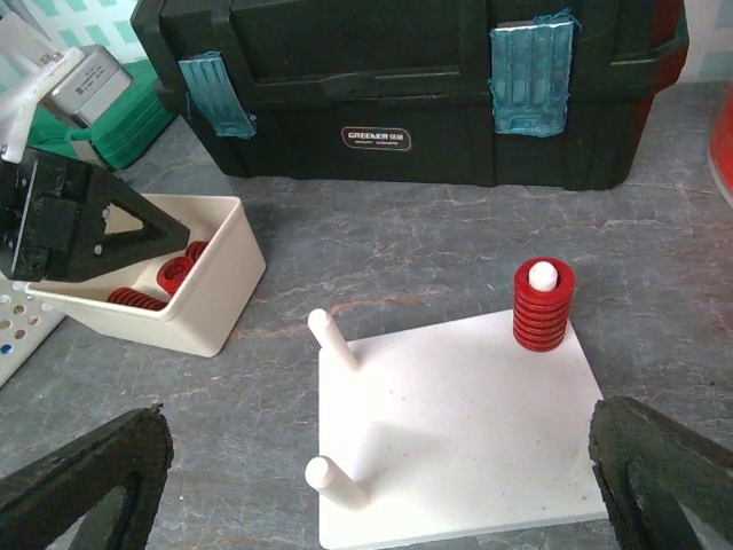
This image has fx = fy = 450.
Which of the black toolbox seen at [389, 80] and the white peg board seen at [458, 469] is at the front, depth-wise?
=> white peg board
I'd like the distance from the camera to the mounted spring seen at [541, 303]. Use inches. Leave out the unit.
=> 8.6
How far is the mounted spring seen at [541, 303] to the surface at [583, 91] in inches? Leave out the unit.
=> 5.5
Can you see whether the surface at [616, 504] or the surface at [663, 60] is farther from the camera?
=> surface at [663, 60]
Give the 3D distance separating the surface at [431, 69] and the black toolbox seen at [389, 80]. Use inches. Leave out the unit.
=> 1.1
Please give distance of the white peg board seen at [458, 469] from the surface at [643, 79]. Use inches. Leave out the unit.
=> 9.4
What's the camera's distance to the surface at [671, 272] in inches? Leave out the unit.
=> 11.0
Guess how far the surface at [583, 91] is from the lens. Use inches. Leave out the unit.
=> 10.4
